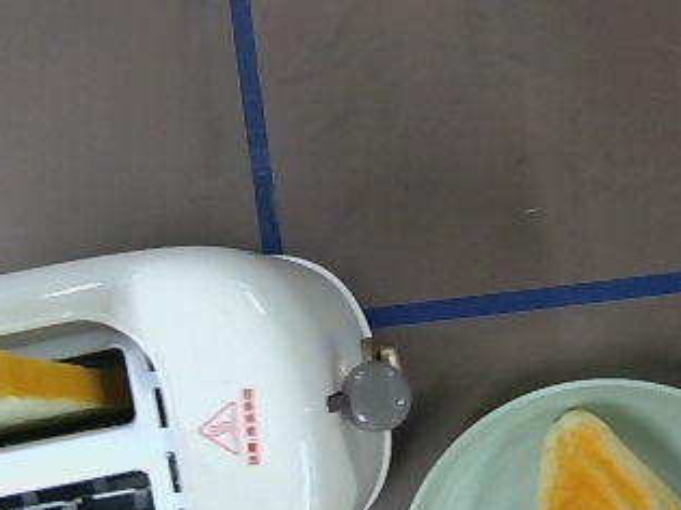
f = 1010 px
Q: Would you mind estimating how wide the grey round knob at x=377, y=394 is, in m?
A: 0.024 m
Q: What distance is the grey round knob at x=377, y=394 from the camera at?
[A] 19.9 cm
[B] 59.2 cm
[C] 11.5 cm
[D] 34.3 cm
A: D
